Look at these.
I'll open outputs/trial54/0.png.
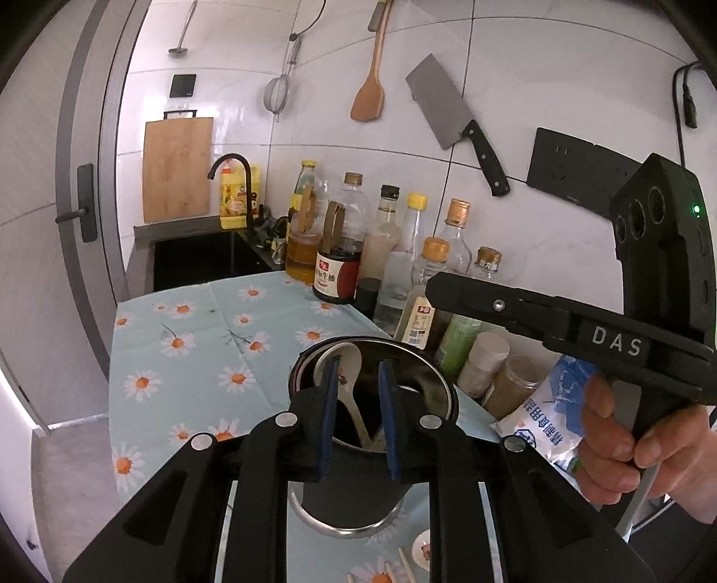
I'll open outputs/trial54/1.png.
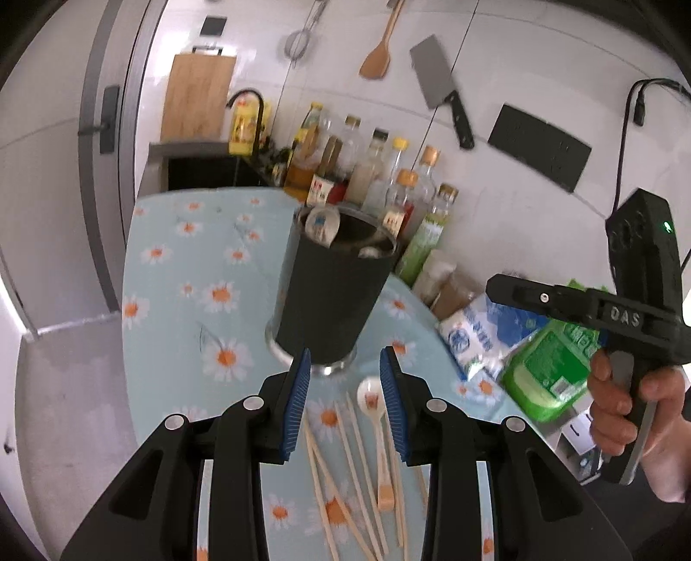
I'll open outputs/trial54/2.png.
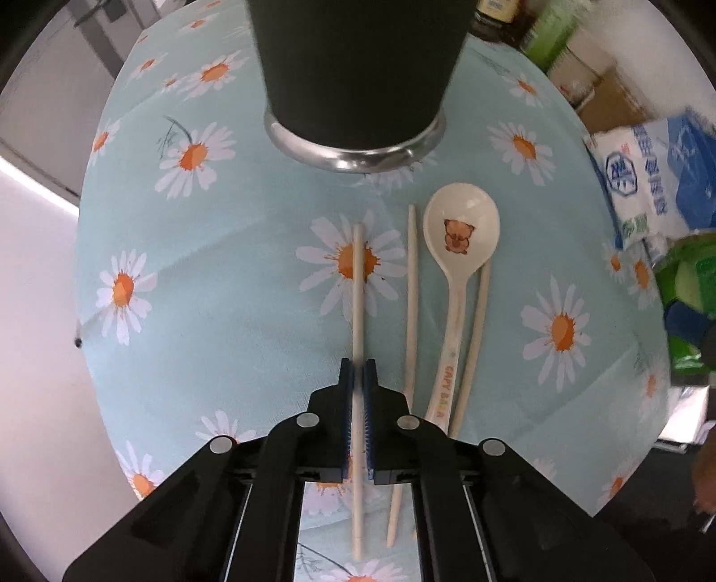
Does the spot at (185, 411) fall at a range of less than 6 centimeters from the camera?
no
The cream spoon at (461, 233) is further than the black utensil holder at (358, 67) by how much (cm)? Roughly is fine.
about 6 centimeters
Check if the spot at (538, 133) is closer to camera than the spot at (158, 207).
no
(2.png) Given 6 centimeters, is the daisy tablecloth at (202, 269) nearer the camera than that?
no
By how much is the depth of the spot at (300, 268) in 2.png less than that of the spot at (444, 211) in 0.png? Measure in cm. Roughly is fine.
29 centimeters
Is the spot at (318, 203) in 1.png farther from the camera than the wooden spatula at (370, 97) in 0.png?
yes
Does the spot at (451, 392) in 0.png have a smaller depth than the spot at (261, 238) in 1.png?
yes
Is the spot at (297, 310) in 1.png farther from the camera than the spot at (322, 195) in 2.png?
yes
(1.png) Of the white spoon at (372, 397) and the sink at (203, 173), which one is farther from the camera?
the sink
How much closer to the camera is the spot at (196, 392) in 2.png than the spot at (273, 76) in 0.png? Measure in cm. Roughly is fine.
63 centimeters
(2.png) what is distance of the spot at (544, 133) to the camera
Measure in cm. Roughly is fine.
about 16 centimeters
